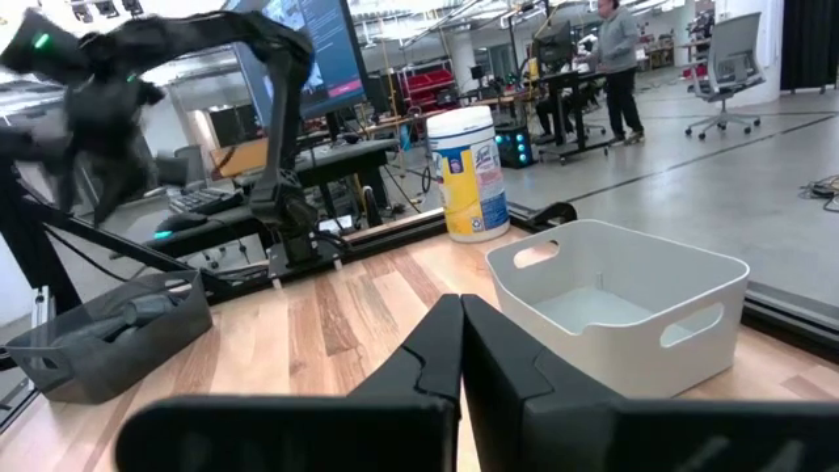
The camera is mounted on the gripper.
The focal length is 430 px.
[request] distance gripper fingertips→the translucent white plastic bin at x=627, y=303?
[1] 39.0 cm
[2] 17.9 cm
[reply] 1
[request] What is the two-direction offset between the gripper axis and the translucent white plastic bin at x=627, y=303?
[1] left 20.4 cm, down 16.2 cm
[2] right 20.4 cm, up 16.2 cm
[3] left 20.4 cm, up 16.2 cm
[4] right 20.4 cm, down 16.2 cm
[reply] 4
